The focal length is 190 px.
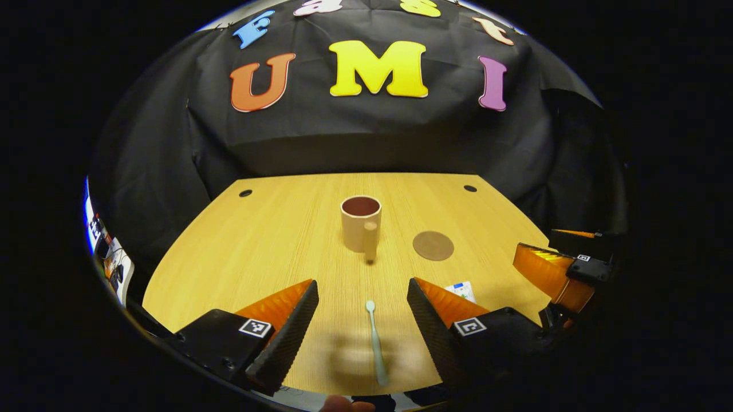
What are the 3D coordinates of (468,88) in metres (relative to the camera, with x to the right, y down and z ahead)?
(0.385, -0.516, 0.453)

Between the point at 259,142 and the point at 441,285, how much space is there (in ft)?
2.476

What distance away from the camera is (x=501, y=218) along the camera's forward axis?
43.1 centimetres

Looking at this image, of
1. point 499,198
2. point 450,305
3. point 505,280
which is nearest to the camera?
point 450,305

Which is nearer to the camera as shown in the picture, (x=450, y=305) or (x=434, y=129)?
(x=450, y=305)

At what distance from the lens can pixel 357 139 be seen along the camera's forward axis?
1.944ft

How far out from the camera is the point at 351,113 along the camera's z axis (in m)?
0.540

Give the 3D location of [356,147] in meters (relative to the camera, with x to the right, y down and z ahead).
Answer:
(-0.029, -0.253, 0.609)

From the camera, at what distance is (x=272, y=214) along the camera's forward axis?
44.9cm

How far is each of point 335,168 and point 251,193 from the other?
32.2 cm

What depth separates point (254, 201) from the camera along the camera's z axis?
508 millimetres

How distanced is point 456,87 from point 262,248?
2.711 feet

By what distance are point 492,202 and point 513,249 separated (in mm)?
231

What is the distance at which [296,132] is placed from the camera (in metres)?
0.566

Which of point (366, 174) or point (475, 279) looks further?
point (366, 174)

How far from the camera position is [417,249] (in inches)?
13.81

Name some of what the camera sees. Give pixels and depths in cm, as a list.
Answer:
- pale green toothbrush (377, 343): 19.1 cm
- round brown coaster (433, 245): 35.7 cm
- beige cup (361, 222): 30.4 cm
- wooden table (269, 240): 36.7 cm
- toothpaste tube (461, 290): 25.2 cm

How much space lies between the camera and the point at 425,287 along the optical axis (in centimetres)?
12.4
